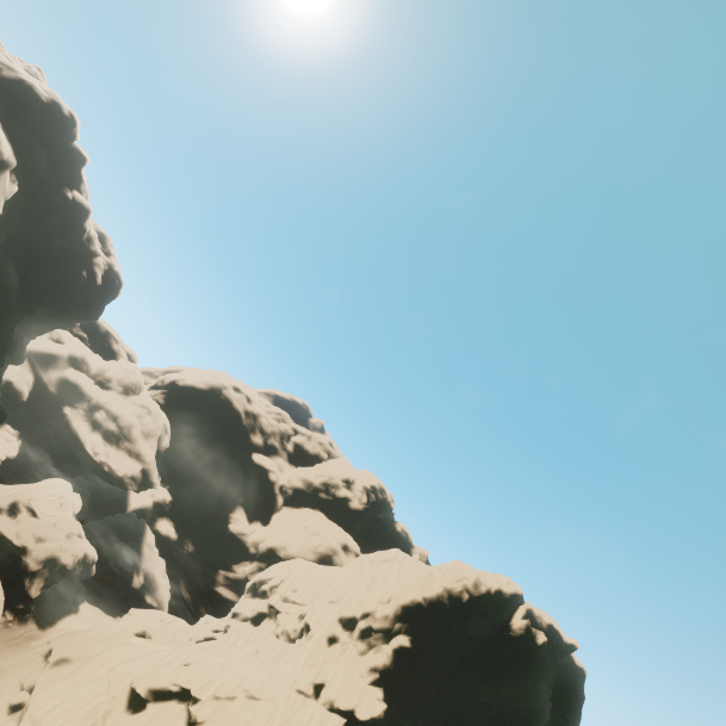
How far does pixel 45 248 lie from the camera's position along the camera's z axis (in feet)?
172

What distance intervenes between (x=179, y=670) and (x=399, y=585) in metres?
24.4

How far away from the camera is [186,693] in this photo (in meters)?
34.5

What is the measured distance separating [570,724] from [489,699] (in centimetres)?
1867

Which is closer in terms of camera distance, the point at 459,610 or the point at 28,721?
the point at 28,721

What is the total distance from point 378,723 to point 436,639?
9.41 meters

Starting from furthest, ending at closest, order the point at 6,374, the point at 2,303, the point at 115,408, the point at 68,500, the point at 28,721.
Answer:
the point at 115,408 → the point at 6,374 → the point at 68,500 → the point at 2,303 → the point at 28,721

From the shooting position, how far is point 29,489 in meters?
51.1

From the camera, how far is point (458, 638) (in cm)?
4115

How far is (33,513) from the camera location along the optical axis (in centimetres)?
4860

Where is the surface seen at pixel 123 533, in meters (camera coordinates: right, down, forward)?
(-44.87, 32.11, 71.12)

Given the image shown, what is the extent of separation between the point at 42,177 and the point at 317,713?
6623cm

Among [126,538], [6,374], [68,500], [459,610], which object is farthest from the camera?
[126,538]

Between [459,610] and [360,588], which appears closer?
[459,610]

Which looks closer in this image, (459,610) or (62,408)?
(459,610)

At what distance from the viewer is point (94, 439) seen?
69.5 metres

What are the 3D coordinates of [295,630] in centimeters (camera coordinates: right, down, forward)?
(-868, 3432, 4826)

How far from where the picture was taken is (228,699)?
110 ft

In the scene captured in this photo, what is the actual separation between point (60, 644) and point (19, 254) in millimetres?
44468

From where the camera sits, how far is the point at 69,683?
3482 cm

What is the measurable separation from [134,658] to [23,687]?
9.08m

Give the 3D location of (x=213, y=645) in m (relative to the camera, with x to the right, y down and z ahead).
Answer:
(-19.81, 37.72, 50.16)

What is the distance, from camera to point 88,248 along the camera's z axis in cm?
5756
